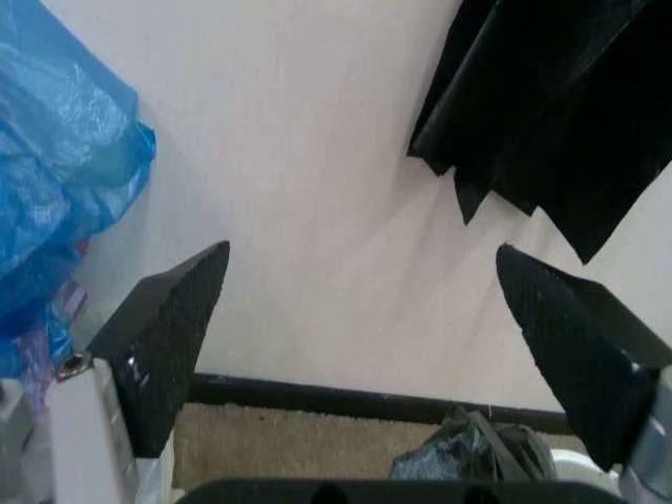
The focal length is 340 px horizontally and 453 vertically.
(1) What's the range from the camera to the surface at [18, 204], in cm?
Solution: Close to 25.6 centimetres.
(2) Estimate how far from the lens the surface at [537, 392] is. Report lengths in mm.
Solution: 705 millimetres or so.
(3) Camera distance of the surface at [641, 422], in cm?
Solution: I'd say 7.5 centimetres.
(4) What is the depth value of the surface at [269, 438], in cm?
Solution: Approximately 58.1 centimetres.
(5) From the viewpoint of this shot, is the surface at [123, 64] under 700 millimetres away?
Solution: Yes.
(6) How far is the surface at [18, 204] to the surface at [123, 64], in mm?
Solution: About 142 millimetres.
